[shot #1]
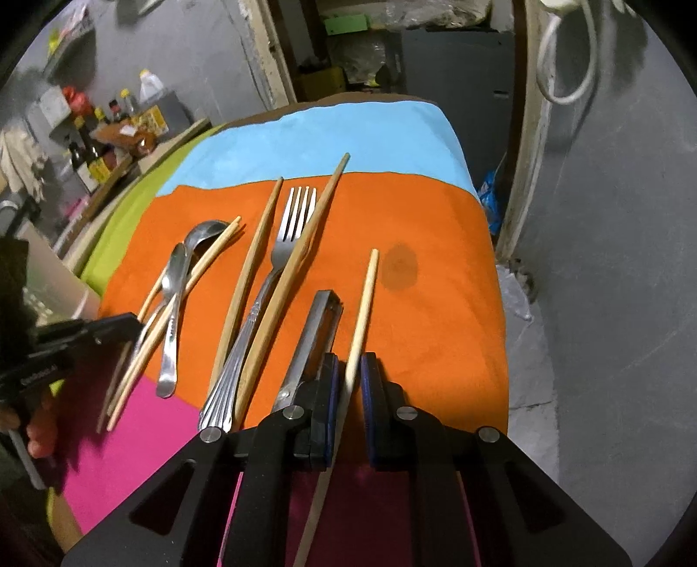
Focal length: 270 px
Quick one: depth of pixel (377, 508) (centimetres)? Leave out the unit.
8.1
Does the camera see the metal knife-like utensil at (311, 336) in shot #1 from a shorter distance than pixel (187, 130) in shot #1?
Yes
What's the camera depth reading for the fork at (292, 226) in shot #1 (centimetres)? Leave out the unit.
18.3
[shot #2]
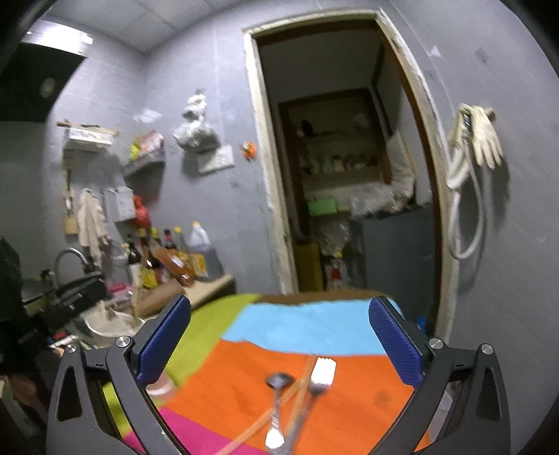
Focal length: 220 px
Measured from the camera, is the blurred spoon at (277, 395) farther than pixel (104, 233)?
No
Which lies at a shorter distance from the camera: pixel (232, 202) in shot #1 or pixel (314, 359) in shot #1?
pixel (314, 359) in shot #1
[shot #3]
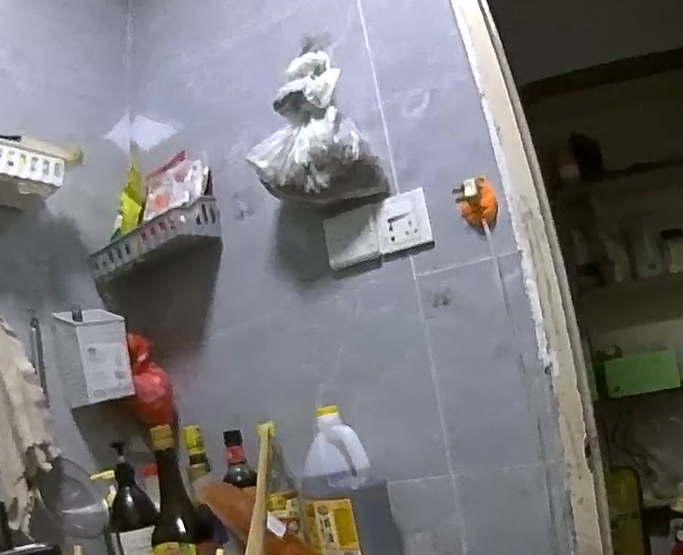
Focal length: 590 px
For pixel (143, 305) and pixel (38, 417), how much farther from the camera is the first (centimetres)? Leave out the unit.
31.8
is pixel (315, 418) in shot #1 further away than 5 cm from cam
Yes
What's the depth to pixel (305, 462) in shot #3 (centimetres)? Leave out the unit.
83.3
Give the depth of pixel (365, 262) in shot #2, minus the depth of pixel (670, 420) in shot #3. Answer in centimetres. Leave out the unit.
-57.5
